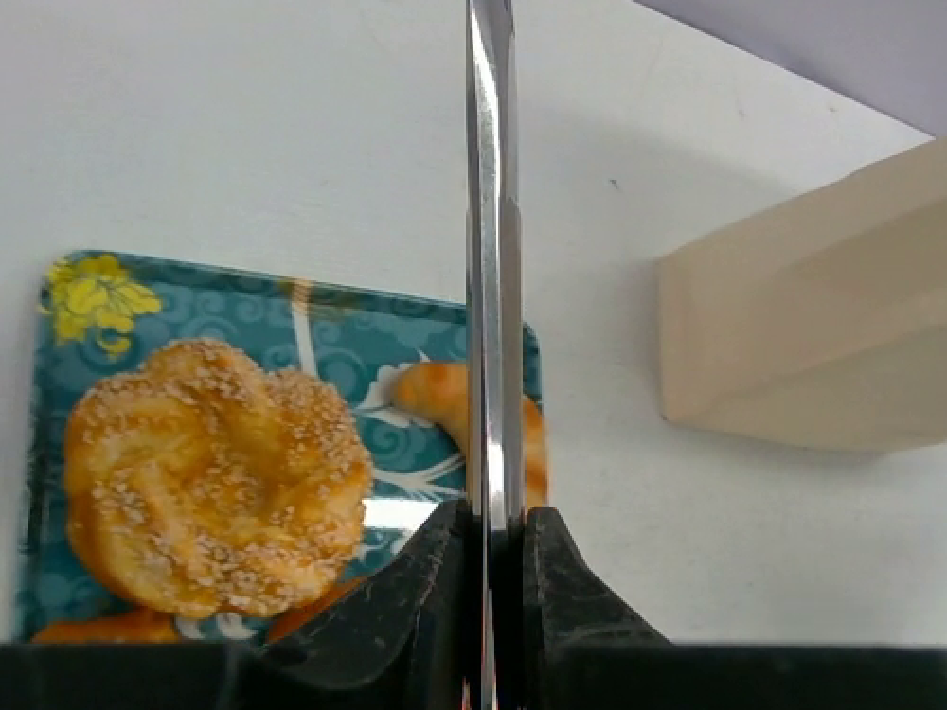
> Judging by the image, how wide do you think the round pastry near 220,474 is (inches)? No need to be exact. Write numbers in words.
five inches
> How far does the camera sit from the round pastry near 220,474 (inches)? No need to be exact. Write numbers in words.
thirteen inches
